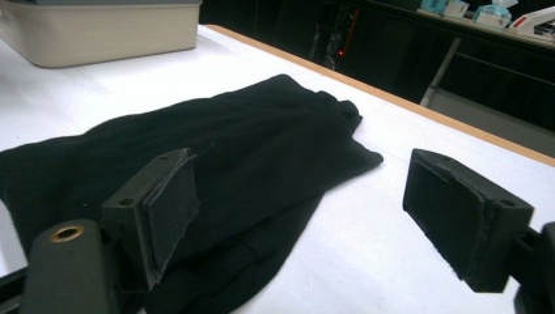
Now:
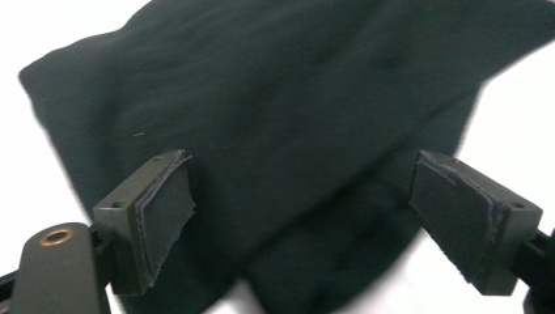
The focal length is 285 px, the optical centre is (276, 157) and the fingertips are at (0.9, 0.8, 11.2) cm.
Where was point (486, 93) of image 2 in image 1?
[324, 198]
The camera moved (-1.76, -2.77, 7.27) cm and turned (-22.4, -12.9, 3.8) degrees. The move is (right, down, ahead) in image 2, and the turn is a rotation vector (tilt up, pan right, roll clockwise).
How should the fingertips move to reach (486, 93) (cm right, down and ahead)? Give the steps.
Same point in image 1: (324, 198)
Lens distortion: small
Corrected for the turn = (324, 198) rotated by (22.4, 12.9, -3.8) degrees = (396, 77)
Parallax in x = 396 - 486 = -90 px
Pixels from centre = 396 - 276 = 120 px
Depth = (focal length * move right - pixels from centre * move ahead) / parallax = (285 * (-1.76) - 120 * 7.27) / (-90) = (-501.6 - 872.4) / (-90) = -1374 / (-90) = 15.3 cm
Right of the camera = (x - centre x) * depth / focal length = (486 - 276) * 15.3 / 285 = 11.3 cm
Down from the camera = (y - centre y) * depth / focal length = (93 - 157) * 15.3 / 285 = -3.4 cm
From the fingertips = (right, down, depth) - fingertips = (11.3, -3.4, 15.3) - (0.9, 0.8, 11.2) = (10.4, -4.2, 4.1) cm
Would the fingertips close on that exact spot? no
